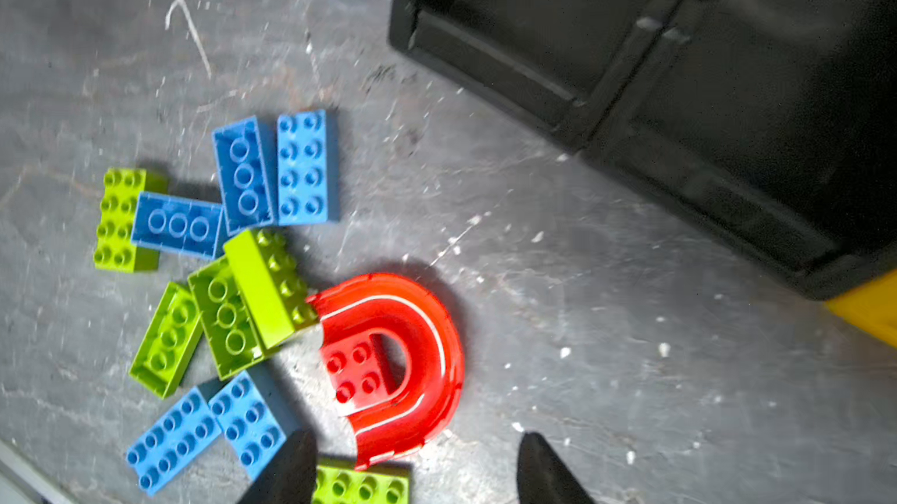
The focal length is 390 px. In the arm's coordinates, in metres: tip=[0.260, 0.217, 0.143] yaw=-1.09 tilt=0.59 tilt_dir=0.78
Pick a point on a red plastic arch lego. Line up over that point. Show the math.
Red plastic arch lego: at (427, 337)
Going straight down, the gripper lands at: (458, 345)
Gap right in the picture: about -0.017 m
Gap up in the picture: about 0.003 m
Picture right, in the arm's axes = (cos(yaw), sin(yaw)) = (cos(-1.09), sin(-1.09)) = (0.462, -0.887)
Picture up, in the arm's axes = (-sin(yaw), cos(yaw)) = (0.887, 0.462)
Move = gap right * picture right + gap up * picture up = -0.017 * (0.462, -0.887) + 0.003 * (0.887, 0.462) = (-0.005, 0.016) m
Target = tip + move = (0.260, 0.217) + (-0.005, 0.016) = (0.255, 0.233) m
Length of the move = sqrt((-0.005)^2 + 0.016^2) = 0.017 m
Lined up to begin with (within 0.02 m)? 0.017 < 0.02, so yes
